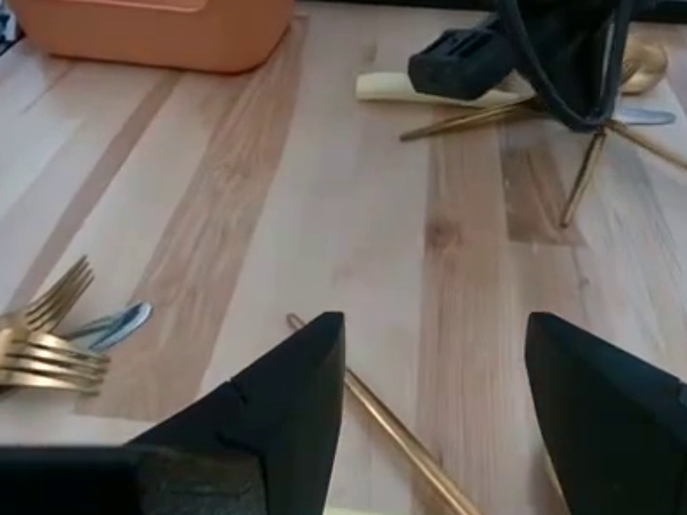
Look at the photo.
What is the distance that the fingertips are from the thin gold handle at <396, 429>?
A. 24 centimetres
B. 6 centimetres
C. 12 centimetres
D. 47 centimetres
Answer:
C
